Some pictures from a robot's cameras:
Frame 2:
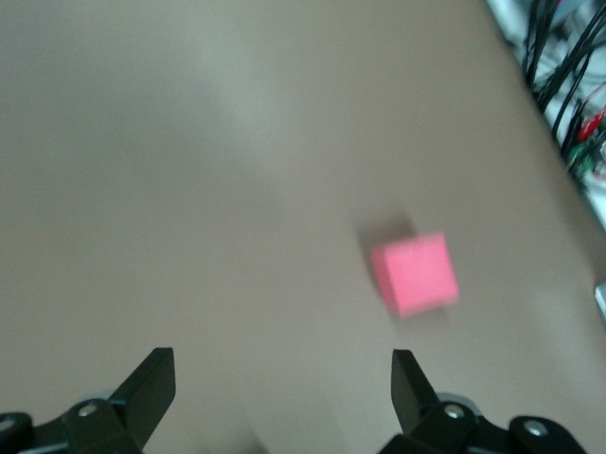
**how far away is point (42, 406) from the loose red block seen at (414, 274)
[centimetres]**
39.9

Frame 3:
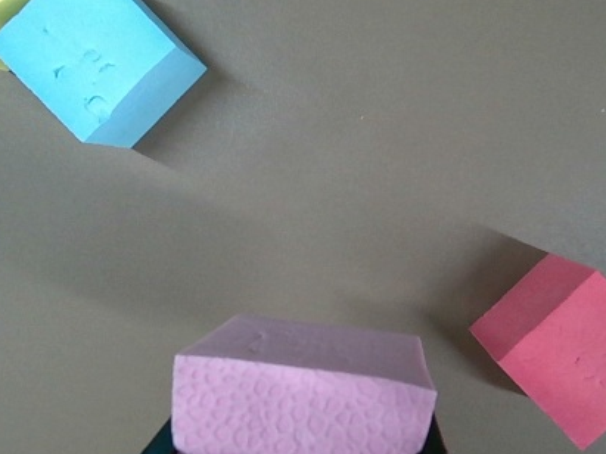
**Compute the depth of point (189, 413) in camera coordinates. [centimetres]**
12.0

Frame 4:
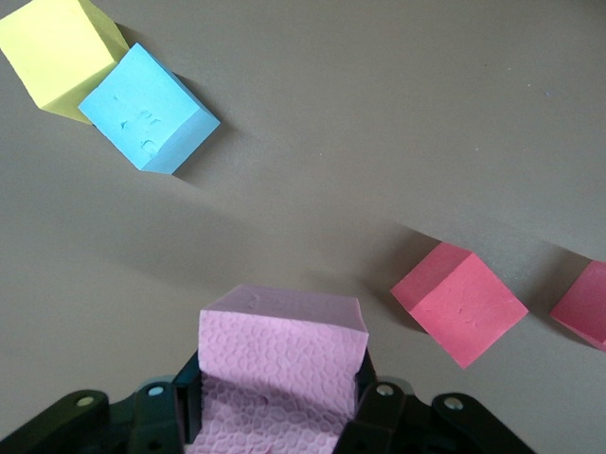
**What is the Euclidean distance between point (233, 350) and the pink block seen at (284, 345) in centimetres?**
1.7

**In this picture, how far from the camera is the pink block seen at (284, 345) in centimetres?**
12.5

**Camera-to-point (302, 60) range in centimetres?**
29.8

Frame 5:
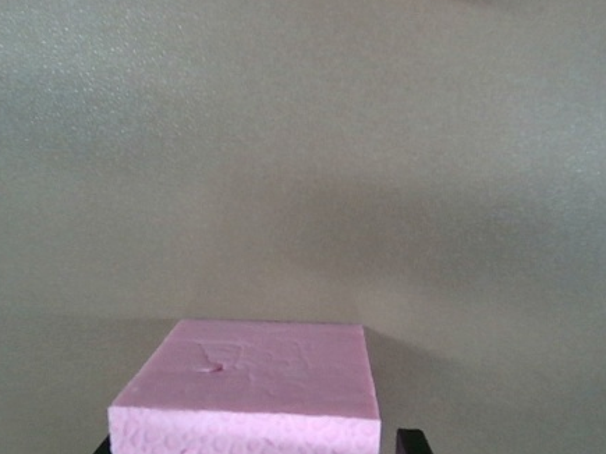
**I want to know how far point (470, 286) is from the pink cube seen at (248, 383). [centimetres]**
8.3

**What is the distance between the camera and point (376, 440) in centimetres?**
11.2

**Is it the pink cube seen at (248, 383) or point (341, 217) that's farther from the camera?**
point (341, 217)

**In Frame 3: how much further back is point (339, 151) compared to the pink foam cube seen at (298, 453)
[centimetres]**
19.2

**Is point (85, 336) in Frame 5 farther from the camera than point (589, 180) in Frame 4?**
No

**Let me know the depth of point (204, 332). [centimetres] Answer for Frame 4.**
12.6

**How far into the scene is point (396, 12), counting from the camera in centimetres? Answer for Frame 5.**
16.1

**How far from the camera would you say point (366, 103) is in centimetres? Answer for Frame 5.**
16.5

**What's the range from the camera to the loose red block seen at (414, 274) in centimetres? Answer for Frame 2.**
33.8

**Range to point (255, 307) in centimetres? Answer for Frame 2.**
39.1

